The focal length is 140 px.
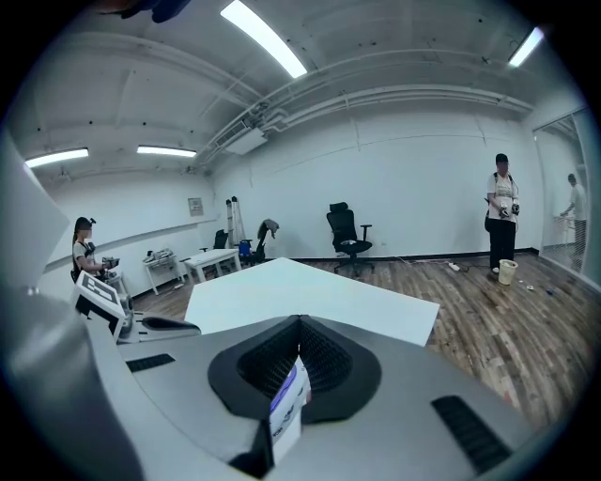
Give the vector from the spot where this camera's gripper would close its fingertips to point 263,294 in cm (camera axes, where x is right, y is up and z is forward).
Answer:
(-14.4, -14.7, 43.5)

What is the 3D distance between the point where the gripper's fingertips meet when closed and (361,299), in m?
0.387

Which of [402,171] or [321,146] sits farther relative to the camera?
[321,146]

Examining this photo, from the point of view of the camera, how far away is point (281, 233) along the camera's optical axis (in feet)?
10.689

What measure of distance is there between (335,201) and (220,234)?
293.0 centimetres

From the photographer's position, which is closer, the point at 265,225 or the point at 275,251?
the point at 265,225

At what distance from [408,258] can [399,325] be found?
8.503ft

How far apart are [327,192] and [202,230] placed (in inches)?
141.16

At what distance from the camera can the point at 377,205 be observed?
2.252 meters

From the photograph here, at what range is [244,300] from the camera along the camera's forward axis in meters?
0.510

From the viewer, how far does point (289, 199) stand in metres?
2.950

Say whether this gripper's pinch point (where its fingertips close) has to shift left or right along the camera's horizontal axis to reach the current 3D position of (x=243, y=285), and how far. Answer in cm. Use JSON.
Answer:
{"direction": "left", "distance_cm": 27.1}

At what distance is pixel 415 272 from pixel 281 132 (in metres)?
3.699

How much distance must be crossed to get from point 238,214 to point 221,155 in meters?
1.828

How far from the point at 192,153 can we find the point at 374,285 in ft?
13.190

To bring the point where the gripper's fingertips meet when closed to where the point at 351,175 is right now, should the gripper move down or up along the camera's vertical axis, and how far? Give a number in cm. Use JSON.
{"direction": "up", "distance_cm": 129.8}

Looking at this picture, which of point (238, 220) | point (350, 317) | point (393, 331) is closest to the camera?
point (393, 331)

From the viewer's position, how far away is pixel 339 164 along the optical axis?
2.334 m

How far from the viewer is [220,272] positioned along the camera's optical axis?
223.2 centimetres

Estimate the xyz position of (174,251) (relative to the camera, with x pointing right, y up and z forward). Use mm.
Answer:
(-3225, -163, 2889)

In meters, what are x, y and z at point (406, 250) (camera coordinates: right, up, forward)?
(1.903, -0.099, 2.214)

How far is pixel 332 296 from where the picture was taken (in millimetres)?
464

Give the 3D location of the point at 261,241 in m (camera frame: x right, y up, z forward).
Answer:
(-0.786, 0.058, 2.761)

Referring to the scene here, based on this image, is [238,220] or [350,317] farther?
[238,220]

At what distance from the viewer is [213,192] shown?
391.1cm

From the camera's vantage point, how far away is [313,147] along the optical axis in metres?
2.431

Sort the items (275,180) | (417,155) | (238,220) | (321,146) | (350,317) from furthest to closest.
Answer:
(238,220), (275,180), (321,146), (417,155), (350,317)
